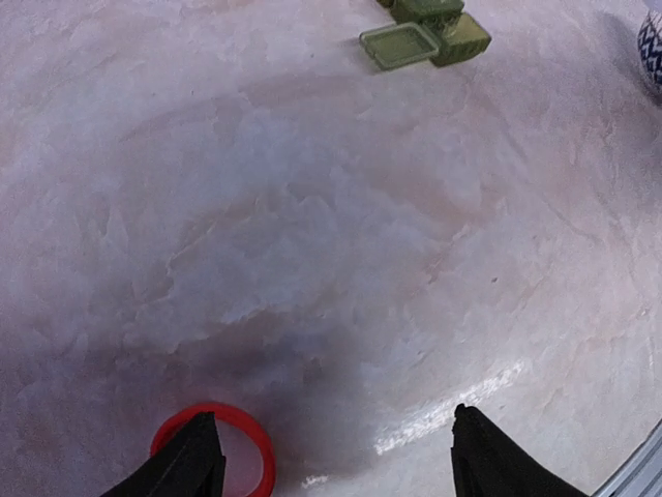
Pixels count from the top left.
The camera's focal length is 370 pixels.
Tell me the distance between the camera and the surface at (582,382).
About 17 cm
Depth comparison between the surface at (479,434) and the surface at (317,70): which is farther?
The surface at (317,70)
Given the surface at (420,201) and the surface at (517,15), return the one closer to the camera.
The surface at (420,201)
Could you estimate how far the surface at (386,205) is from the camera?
About 17 cm
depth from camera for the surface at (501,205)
About 18 cm
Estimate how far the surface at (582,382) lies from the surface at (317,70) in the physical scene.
About 23 cm
